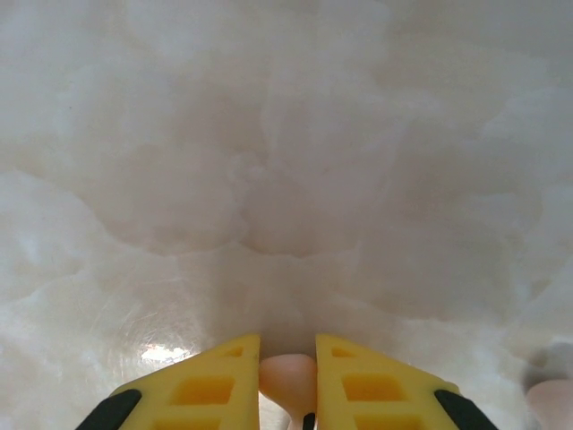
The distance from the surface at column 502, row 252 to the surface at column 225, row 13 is 87 millimetres.
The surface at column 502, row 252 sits 87 millimetres from the camera.
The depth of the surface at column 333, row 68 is 79 millimetres.
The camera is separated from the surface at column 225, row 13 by 77 millimetres.
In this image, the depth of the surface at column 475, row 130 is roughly 81 millimetres.
